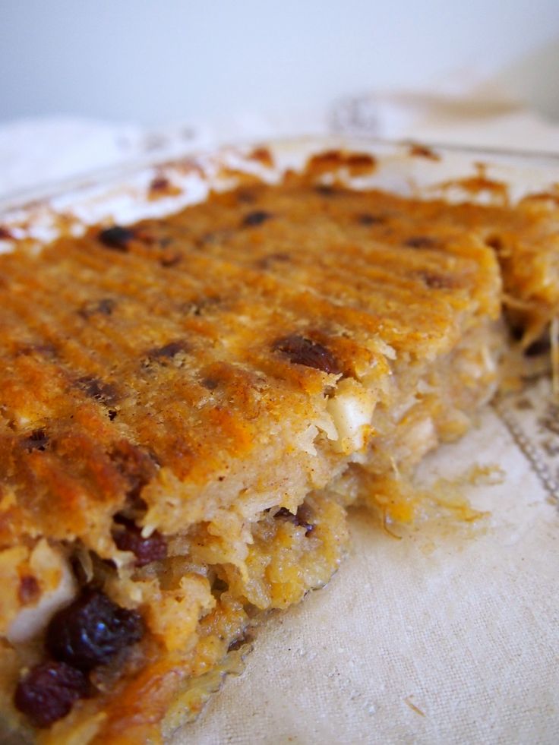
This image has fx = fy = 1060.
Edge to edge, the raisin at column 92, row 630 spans 1cm.
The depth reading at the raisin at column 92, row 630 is 13cm.
